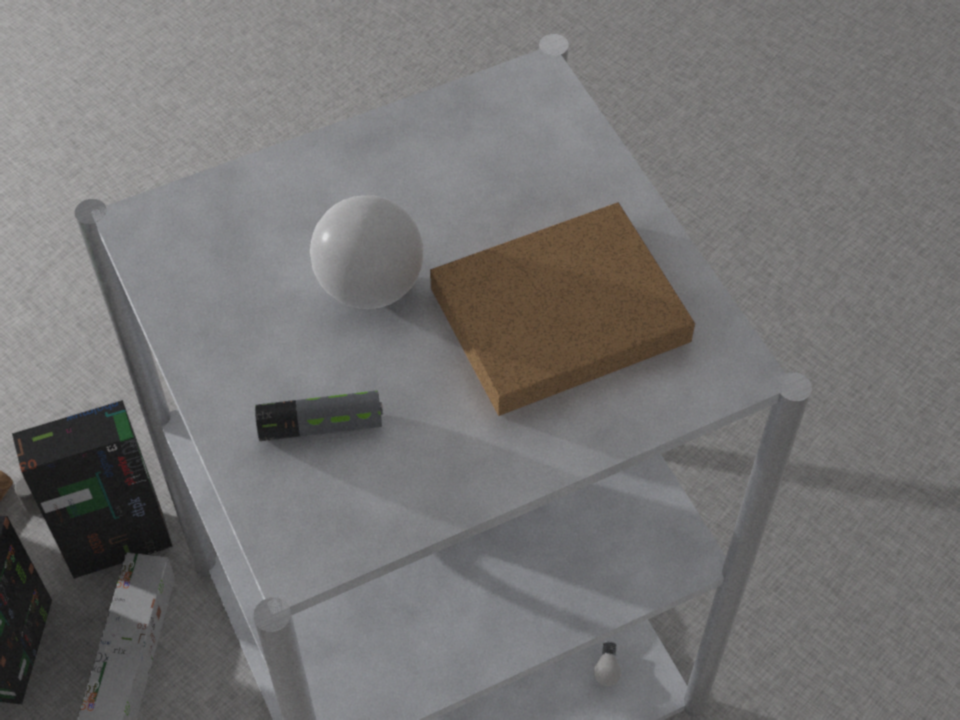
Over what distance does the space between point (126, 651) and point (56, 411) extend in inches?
11.19

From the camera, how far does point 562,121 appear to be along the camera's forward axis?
1033 millimetres

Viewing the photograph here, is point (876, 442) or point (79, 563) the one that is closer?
point (79, 563)

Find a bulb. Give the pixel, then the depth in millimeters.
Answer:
(608,665), 1333 millimeters

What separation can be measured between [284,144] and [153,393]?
240 millimetres

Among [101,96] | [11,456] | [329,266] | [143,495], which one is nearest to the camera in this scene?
[329,266]

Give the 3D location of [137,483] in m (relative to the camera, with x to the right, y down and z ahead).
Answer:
(-0.285, 0.103, 1.322)

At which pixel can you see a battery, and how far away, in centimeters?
[318, 415], 88.8 centimeters

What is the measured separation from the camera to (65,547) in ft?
4.473

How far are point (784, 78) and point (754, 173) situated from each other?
143mm

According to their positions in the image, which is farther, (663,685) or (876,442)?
(876,442)

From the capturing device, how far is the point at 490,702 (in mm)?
1338

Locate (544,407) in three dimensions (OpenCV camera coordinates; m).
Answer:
(0.037, 0.027, 0.914)

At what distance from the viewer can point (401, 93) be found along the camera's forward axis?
1729 millimetres

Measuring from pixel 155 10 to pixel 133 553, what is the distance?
0.705 metres

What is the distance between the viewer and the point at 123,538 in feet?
4.547

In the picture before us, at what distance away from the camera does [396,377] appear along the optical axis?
92.5 centimetres

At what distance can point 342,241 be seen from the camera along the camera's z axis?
902 mm

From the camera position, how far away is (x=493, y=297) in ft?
3.053
